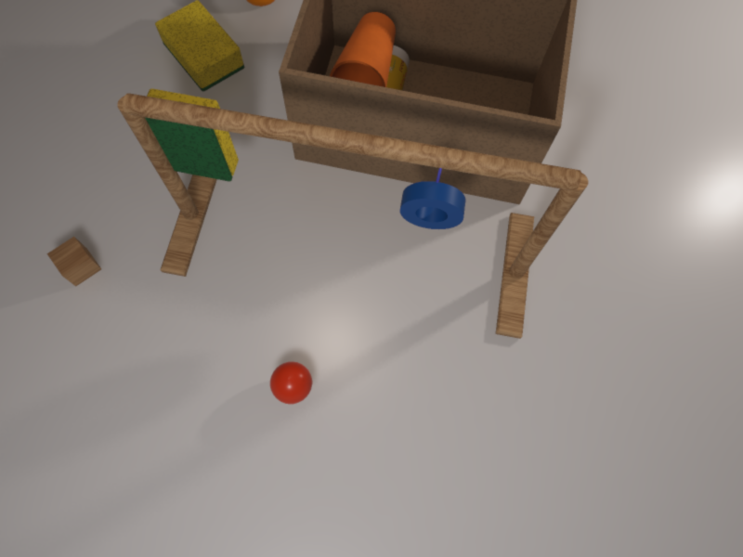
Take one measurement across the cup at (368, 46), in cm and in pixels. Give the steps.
True span ≈ 5.6 cm
Endpoints: (347, 43), (392, 51)
Span in the image = √((392 − 347)² + (51 − 43)²) = 46 px
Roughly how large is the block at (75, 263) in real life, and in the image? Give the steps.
True span ≈ 4.8 cm
Endpoints: (62, 244), (86, 278)
Span in the image = √((86 − 62)² + (278 − 244)²) = 42 px
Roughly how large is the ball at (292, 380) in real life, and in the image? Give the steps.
True span ≈ 4.4 cm
Endpoints: (276, 397), (305, 368)
Span in the image = √((305 − 276)² + (397 − 368)²) = 41 px
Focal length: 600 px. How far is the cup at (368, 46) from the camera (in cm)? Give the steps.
Distance = focal length × true span / span in the image = 600 × 5.6 / 46 = 73.0 cm
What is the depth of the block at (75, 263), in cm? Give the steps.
Distance = focal length × true span / span in the image = 600 × 4.8 / 42 = 68.6 cm
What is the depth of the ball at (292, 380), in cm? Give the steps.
Distance = focal length × true span / span in the image = 600 × 4.4 / 41 = 64.4 cm
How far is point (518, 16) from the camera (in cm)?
73.7
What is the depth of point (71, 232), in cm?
74.7
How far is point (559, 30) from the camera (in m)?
0.710
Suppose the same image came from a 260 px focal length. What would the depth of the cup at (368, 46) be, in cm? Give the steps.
Distance = focal length × true span / span in the image = 260 × 5.6 / 46 = 31.7 cm
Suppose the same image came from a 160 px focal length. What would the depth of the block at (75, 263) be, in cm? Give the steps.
Distance = focal length × true span / span in the image = 160 × 4.8 / 42 = 18.3 cm
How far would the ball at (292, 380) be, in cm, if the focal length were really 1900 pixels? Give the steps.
Distance = focal length × true span / span in the image = 1900 × 4.4 / 41 = 203.9 cm
